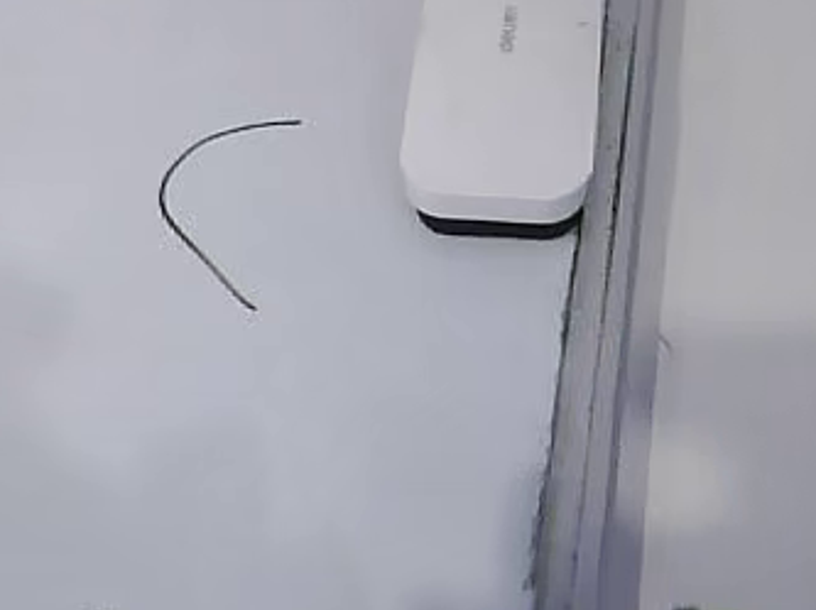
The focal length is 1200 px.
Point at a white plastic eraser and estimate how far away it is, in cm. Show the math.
Pixel: (506, 79)
Edges: (411, 78), (600, 90)
Size in the image = √((600 - 411)² + (90 - 78)²) = 189 px
Physical size ≈ 6.4 cm
Depth = focal length · physical size / size in the image = 1200 · 6.4 / 189 = 40.6 cm
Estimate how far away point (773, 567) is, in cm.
34.1
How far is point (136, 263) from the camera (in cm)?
39.9
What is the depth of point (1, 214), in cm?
41.2
